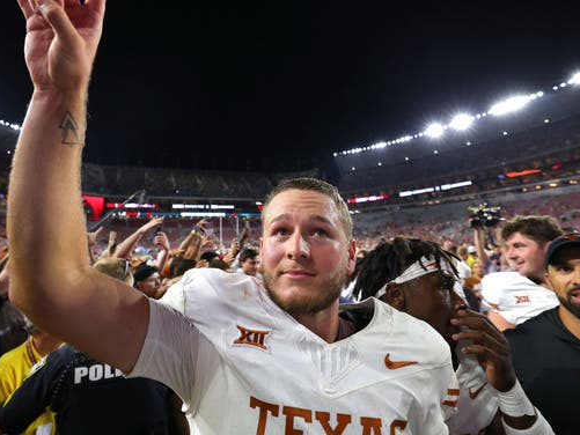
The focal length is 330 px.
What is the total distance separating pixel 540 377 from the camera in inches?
86.8

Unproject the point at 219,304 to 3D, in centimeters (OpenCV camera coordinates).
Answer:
(-28, 34, 127)

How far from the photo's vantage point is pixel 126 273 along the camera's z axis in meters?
2.88

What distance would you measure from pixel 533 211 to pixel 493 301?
33.6 metres

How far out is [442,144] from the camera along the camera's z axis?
40.7 metres

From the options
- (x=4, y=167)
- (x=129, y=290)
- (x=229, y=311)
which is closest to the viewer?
(x=129, y=290)

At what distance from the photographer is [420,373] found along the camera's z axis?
1381 millimetres

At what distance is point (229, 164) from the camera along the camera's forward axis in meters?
45.2

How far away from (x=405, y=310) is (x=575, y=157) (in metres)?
39.1

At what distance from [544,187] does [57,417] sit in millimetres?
40766

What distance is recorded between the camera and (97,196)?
33710 mm

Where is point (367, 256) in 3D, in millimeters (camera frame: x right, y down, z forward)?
(592, 304, 2683)

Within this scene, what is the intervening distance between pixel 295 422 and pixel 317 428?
76 mm

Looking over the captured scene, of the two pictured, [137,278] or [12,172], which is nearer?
[12,172]

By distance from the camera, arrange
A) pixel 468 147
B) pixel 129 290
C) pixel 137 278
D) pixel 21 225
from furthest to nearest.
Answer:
pixel 468 147 > pixel 137 278 > pixel 129 290 > pixel 21 225

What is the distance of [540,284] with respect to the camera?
3.57m

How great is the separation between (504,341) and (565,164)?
39.8 m

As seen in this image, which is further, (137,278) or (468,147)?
(468,147)

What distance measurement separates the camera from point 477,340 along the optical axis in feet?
5.39

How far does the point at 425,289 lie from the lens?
85.0 inches

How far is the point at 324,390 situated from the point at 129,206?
1475 inches

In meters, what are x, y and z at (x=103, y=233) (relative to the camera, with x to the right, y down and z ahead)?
(-19.71, 1.65, 32.90)

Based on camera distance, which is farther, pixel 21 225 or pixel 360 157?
pixel 360 157
